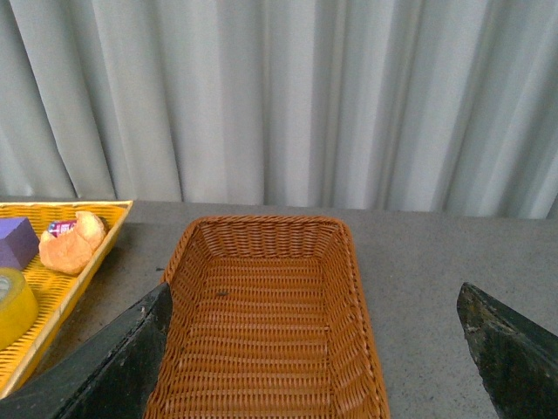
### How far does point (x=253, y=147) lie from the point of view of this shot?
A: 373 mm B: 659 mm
B

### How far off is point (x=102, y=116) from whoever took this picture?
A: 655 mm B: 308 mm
A

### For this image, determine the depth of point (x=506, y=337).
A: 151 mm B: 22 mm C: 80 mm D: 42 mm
C

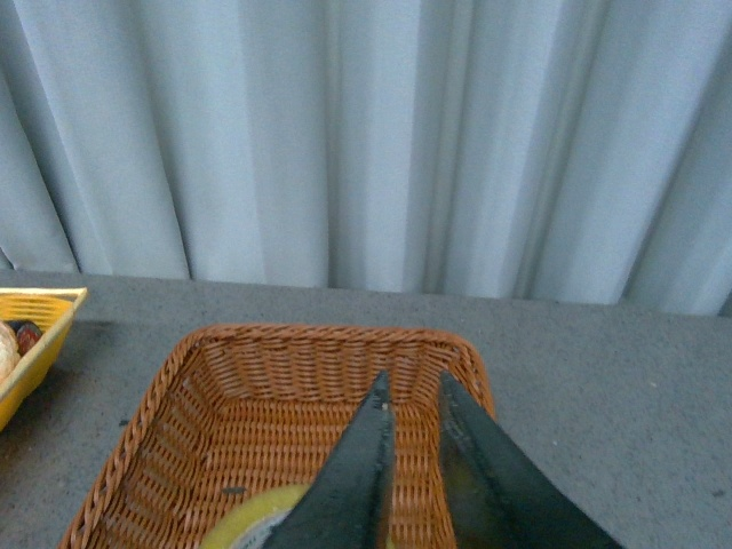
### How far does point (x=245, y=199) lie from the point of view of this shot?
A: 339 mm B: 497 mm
B

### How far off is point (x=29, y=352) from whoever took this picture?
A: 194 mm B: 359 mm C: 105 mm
B

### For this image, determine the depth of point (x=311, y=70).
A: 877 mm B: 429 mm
B

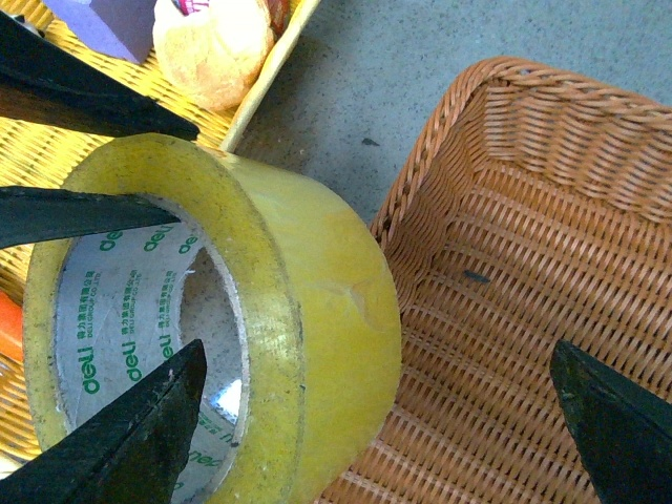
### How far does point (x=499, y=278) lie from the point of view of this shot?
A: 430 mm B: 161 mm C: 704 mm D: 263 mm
D

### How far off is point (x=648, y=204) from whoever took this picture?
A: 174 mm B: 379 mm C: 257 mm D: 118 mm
C

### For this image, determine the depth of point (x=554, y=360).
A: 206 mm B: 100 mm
B

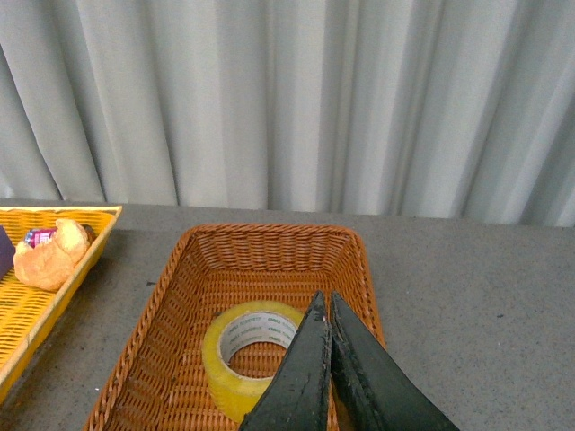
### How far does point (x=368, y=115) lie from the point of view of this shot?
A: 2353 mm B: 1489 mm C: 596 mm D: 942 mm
C

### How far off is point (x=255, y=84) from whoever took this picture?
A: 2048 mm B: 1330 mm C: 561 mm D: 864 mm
C

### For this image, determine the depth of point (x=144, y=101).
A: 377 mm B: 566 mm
B

